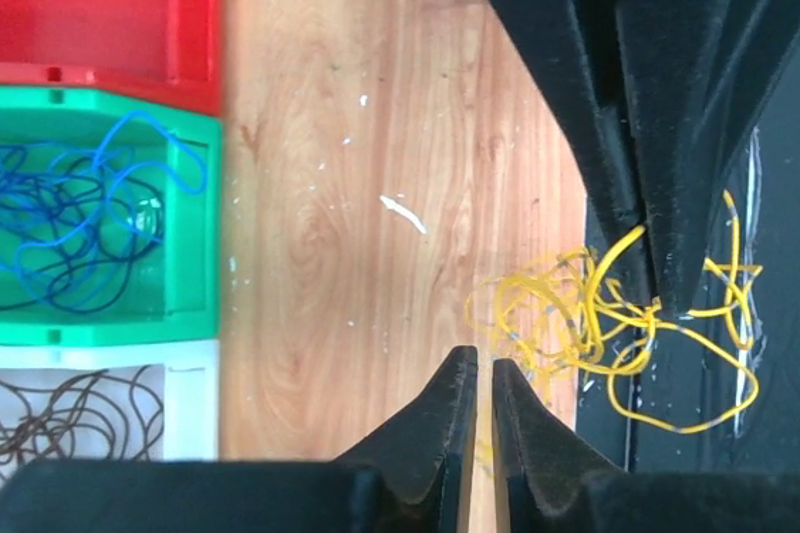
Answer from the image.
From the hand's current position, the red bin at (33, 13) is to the left.
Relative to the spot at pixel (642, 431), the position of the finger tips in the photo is higher.
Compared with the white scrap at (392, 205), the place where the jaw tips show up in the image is lower.
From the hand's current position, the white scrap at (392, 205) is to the left.
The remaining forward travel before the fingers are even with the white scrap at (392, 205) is 194 millimeters.
